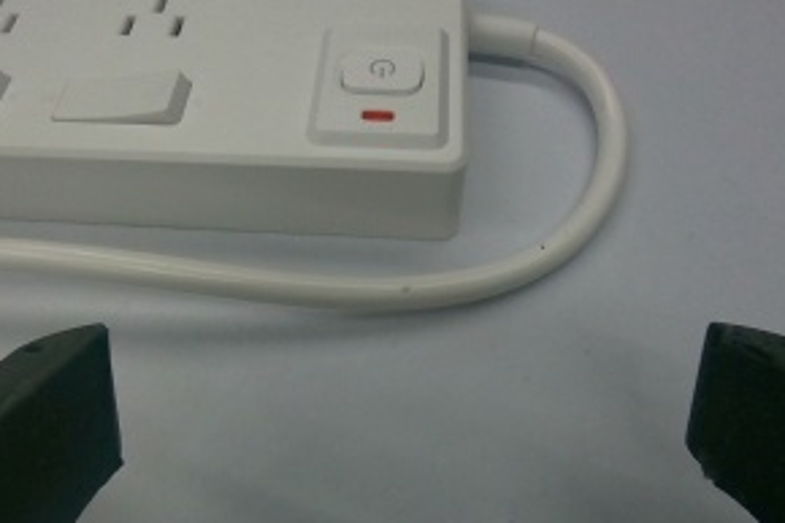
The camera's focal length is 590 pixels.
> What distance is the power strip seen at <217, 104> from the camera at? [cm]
Somewhere near 13.3 cm.
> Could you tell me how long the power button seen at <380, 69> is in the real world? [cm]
Around 1.8 cm, longest side.
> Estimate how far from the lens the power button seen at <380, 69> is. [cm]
Maybe 13.2 cm.
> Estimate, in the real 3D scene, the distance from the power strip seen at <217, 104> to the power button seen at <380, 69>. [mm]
Somewhere around 37 mm.
